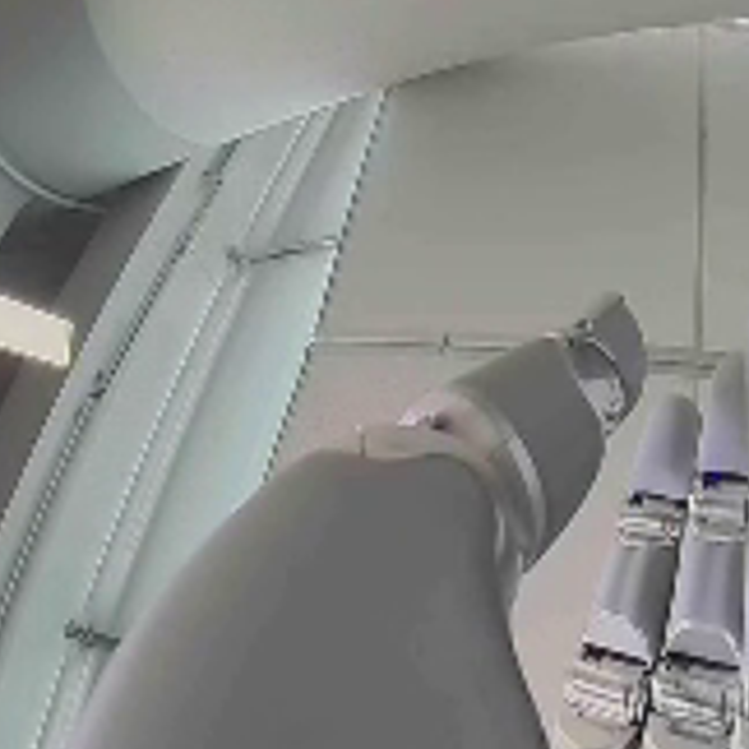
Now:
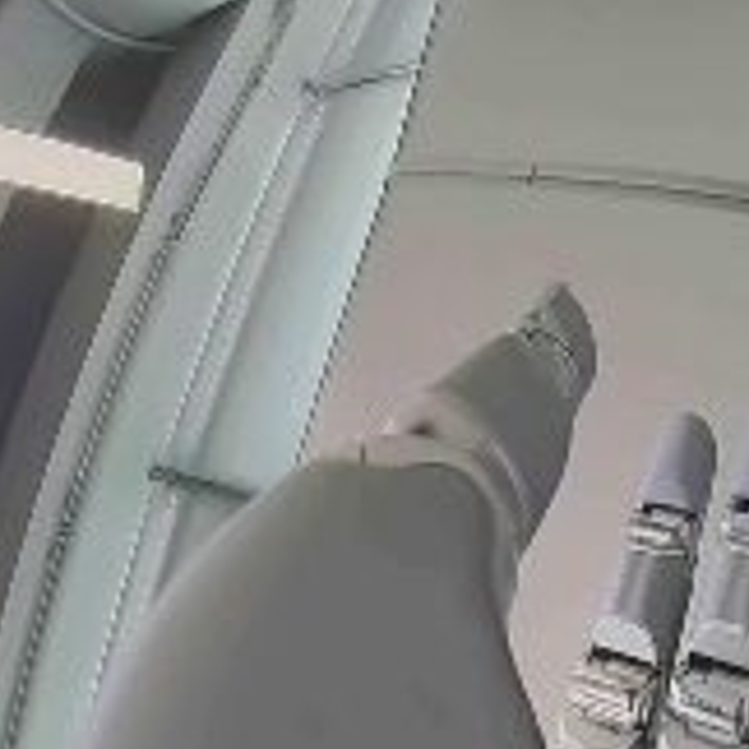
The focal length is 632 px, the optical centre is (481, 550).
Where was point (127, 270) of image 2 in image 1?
[50, 425]
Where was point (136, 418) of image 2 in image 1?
[53, 575]
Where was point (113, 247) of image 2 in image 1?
[37, 401]
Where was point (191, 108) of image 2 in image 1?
[118, 273]
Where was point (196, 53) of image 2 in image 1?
[125, 218]
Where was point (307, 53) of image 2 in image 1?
[232, 224]
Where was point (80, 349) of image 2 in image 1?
[1, 502]
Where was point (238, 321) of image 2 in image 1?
[156, 485]
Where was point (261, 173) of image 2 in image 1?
[182, 340]
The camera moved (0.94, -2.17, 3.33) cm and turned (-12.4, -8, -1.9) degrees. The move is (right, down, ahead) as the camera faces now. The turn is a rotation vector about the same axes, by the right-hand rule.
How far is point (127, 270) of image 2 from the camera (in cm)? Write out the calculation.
Match in image 1: (50, 425)
Lens distortion: too large to triangulate
Depth ~ 143.1 cm
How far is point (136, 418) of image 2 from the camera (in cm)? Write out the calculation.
Match in image 1: (53, 575)
Lens distortion: too large to triangulate
Depth ~ 151.6 cm
